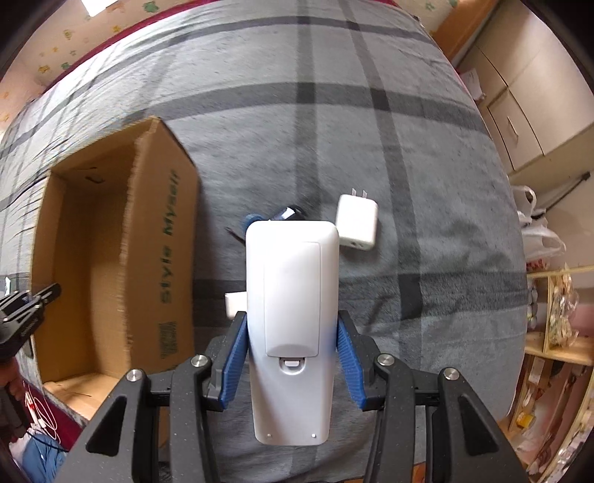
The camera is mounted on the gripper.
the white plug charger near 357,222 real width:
4.4 centimeters.
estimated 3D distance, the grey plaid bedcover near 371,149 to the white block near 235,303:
24.8 centimeters.
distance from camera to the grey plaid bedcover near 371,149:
25.9 centimeters.
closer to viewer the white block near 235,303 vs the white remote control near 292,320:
The white remote control.
